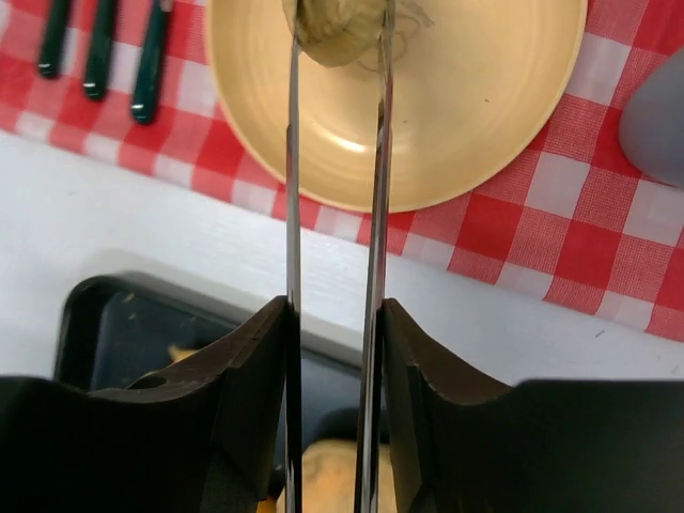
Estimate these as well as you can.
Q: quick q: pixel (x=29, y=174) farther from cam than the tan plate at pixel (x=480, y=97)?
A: Yes
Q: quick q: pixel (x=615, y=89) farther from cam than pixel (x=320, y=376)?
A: No
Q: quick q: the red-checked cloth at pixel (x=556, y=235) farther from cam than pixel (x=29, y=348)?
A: No
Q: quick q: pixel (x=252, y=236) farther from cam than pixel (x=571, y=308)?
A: Yes
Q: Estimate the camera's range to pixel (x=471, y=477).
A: 4.6 centimetres
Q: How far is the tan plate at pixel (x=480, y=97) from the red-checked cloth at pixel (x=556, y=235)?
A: 8.8 centimetres
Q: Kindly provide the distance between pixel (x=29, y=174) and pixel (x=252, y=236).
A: 18.0 centimetres
